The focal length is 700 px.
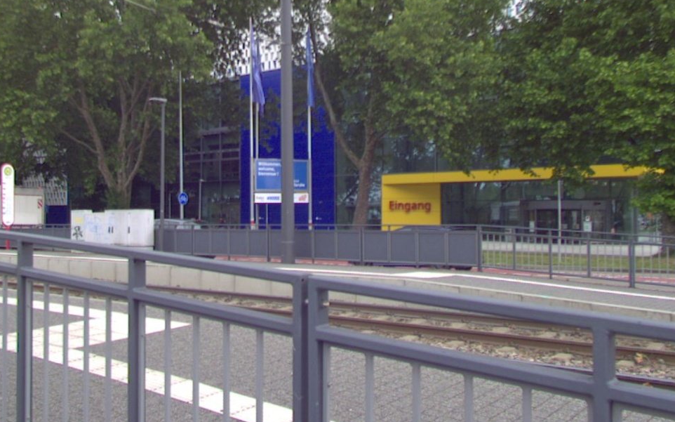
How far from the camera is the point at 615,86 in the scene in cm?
2987

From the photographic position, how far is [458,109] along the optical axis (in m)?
30.9

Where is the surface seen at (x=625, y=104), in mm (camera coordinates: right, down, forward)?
(10855, -3940, 28503)

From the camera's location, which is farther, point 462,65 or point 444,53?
point 444,53

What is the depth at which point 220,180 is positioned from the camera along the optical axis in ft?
226

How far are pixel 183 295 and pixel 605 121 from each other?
21210 mm

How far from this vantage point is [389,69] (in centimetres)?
3362

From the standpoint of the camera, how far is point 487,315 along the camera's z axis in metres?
10.8

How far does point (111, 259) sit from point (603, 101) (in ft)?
64.4

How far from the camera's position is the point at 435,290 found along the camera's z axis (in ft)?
39.6

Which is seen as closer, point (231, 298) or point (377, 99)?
point (231, 298)

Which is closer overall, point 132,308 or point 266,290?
point 132,308

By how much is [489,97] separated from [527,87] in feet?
13.3

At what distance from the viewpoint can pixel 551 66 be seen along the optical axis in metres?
30.5

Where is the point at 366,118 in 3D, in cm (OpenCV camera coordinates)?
(155, -513, 4045)

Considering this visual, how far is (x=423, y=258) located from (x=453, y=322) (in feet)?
16.3

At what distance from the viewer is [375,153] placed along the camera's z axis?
38.4 metres

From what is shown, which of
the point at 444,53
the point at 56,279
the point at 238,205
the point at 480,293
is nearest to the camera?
the point at 480,293

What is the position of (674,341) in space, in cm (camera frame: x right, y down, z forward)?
(407, 155, 927)

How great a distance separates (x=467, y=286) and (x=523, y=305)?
96cm

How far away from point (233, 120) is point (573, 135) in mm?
18919

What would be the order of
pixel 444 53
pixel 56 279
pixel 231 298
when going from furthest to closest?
pixel 444 53 → pixel 56 279 → pixel 231 298

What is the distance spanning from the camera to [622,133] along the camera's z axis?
31.6m
